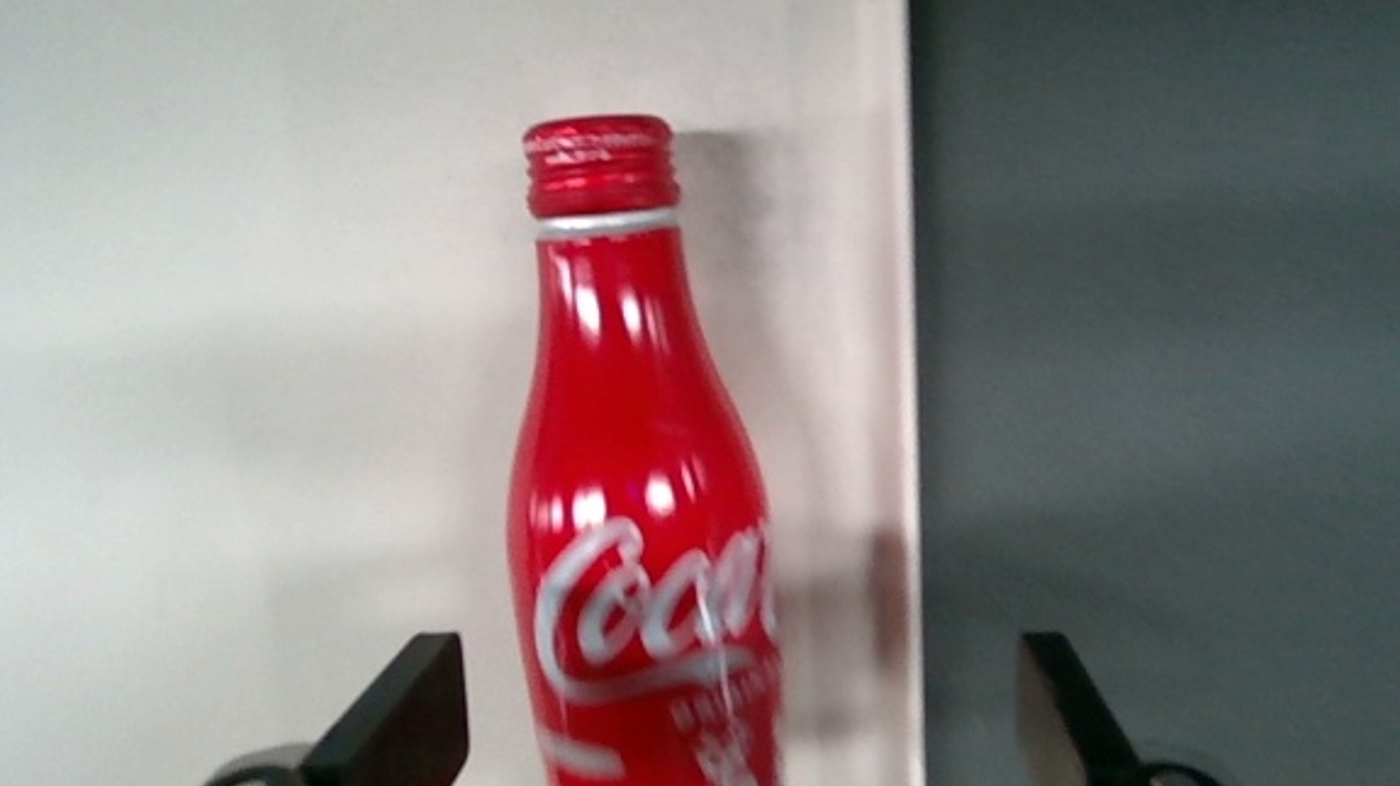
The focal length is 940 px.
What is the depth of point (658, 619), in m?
0.161
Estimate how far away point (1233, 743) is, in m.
0.224
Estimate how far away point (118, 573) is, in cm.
22.0
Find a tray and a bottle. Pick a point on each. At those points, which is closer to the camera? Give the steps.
Tray: pixel (283, 47), depth ≈ 20.3 cm
Bottle: pixel (641, 570), depth ≈ 15.9 cm
Depths: 15.9 < 20.3
Closer: bottle
